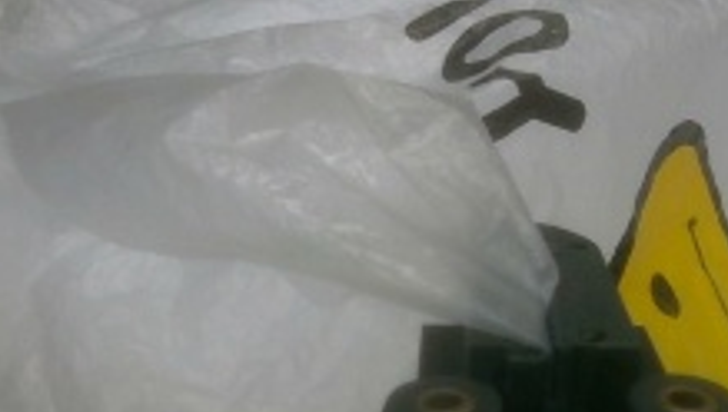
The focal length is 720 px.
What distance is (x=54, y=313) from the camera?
235 millimetres

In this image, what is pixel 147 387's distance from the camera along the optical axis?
21.1 cm

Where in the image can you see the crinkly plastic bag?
[260,154]

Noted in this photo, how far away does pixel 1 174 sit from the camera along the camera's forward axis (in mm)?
268

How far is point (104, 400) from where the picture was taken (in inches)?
8.38

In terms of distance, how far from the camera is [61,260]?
0.807ft

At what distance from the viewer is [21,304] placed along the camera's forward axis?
0.795 ft

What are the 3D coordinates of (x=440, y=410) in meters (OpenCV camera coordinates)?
(0.008, 0.021, 0.074)

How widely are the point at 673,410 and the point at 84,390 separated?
7.41 inches

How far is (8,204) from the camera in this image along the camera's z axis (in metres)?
0.264

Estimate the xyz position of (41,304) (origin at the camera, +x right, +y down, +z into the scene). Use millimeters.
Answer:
(-100, 31, 239)

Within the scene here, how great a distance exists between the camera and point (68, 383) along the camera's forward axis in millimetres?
220
